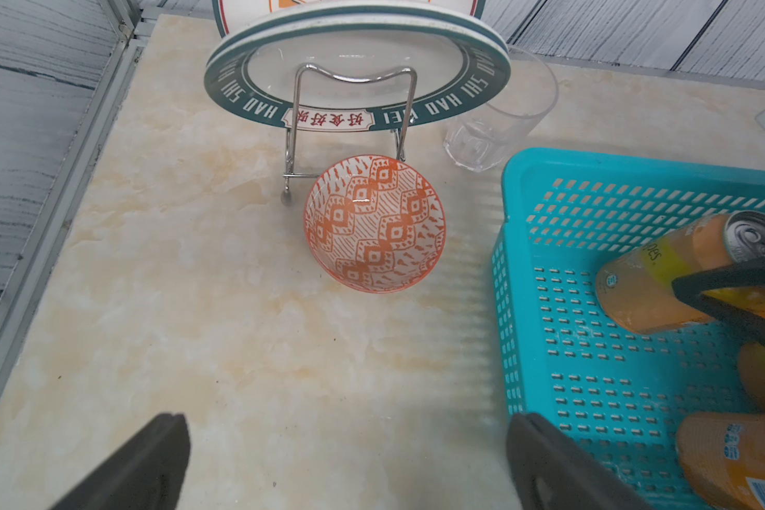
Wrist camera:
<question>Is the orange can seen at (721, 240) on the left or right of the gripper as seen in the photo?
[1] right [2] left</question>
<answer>[1]</answer>
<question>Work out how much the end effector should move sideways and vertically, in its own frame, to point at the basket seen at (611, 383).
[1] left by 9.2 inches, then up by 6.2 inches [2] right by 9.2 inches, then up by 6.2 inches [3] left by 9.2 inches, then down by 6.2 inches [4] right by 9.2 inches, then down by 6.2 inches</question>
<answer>[4]</answer>
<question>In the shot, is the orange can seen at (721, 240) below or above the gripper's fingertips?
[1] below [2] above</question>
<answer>[2]</answer>
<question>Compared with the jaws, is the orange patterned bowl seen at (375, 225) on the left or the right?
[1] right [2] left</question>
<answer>[1]</answer>
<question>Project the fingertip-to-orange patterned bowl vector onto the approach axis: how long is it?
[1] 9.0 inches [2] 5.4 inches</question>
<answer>[1]</answer>
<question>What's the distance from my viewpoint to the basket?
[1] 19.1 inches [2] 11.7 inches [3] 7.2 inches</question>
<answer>[2]</answer>
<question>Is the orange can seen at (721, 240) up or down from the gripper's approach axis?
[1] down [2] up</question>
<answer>[1]</answer>
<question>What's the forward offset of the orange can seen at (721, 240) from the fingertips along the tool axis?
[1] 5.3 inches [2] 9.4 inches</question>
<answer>[1]</answer>
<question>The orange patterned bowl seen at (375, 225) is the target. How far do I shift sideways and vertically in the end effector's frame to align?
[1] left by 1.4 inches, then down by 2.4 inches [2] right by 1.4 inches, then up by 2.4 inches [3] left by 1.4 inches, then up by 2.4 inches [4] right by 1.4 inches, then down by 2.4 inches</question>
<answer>[4]</answer>
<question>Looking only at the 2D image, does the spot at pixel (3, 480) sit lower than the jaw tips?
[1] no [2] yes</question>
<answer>[2]</answer>
